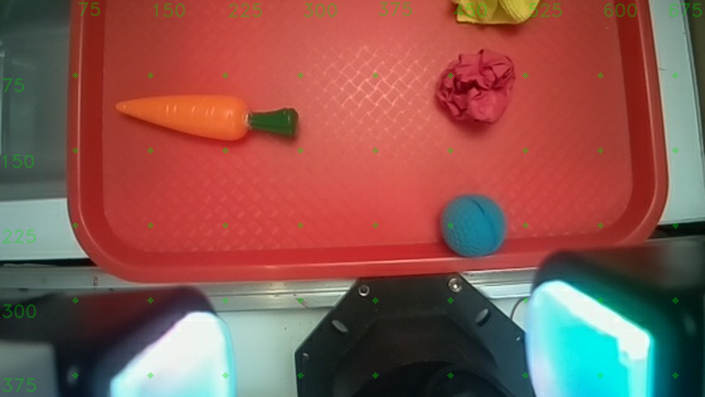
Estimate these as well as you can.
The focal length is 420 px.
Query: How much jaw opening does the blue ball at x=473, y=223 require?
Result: 40 millimetres.
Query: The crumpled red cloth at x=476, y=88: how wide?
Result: 47 millimetres.
